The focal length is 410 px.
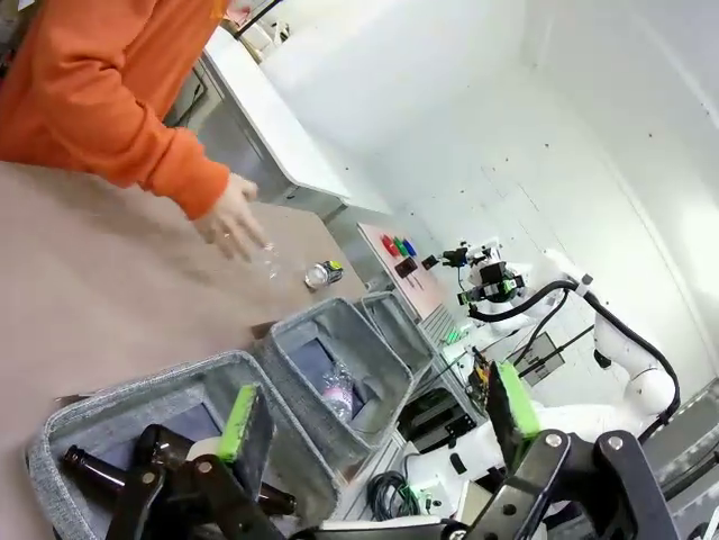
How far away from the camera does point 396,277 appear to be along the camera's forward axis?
7.220ft

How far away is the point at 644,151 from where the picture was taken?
101.67 inches

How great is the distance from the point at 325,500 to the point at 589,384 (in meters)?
3.525

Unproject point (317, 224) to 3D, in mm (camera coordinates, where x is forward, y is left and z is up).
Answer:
(1196, 124, 153)

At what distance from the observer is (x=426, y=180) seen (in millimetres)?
3663

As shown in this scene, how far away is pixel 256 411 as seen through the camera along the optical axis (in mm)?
126

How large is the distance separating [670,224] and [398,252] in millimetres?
2493

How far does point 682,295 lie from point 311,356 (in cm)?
369.6

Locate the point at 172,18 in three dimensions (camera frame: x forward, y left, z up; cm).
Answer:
(44.9, 26.3, 36.2)

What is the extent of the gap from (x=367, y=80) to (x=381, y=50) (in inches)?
10.30

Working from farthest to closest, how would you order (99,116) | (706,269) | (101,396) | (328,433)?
(706,269), (328,433), (99,116), (101,396)

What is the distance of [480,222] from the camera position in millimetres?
3537

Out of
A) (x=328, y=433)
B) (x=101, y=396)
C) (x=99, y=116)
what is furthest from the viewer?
(x=328, y=433)

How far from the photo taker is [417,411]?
8.133 ft

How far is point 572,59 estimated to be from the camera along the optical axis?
2.562 meters

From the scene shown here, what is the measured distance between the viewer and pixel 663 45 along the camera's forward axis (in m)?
1.672

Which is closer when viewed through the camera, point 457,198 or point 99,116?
point 99,116

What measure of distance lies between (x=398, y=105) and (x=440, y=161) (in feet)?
2.751

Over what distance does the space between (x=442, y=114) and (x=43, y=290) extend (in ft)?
12.163

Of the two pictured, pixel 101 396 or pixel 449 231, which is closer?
pixel 101 396

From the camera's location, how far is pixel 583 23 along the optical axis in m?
2.131

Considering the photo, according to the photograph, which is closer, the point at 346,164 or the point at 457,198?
the point at 346,164

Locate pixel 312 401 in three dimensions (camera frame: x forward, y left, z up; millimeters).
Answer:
(503, 59, -160)
